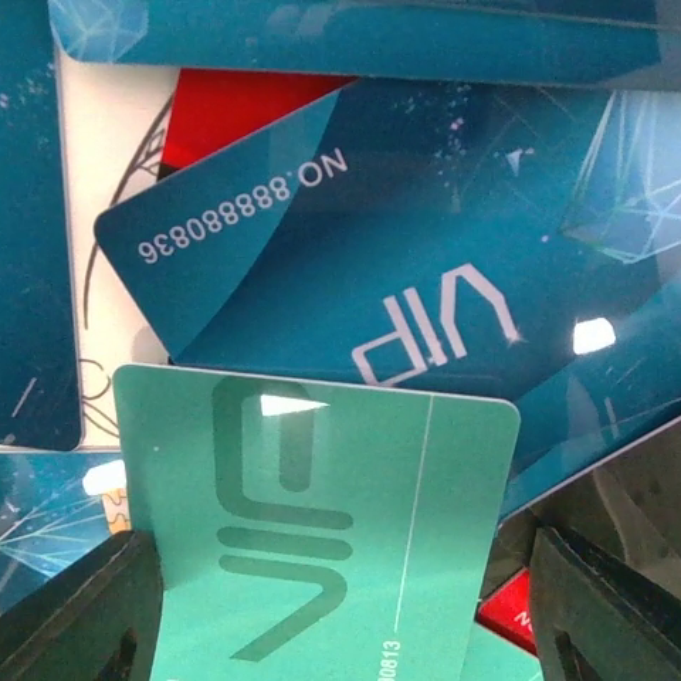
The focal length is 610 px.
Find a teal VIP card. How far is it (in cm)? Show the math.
Location: (321, 485)
Endpoints: (134, 523), (494, 523)
Span in the image = 494 - 134 = 360 px
Actual span ≈ 5.4 cm
Depth = focal length * actual span / span in the image = 610 * 5.4 / 360 = 9.2 cm
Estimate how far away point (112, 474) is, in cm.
9.0
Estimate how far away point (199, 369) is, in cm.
8.0
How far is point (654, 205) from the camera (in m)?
0.07
